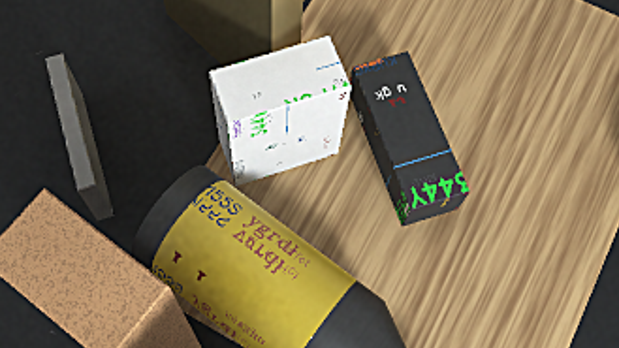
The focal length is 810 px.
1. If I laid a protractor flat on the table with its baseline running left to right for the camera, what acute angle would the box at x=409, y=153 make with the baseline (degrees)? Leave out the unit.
71
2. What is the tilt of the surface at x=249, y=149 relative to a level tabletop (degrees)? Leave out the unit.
90
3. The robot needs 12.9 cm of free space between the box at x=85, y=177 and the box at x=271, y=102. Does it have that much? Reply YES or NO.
NO
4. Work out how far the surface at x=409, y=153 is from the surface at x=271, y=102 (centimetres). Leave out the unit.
10.0
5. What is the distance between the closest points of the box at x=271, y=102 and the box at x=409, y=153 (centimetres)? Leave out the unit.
2.1
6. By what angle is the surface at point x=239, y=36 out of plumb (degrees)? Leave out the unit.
0
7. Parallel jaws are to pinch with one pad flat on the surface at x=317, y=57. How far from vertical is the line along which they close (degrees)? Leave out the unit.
0
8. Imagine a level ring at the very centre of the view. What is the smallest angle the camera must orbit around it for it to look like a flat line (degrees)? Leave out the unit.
70
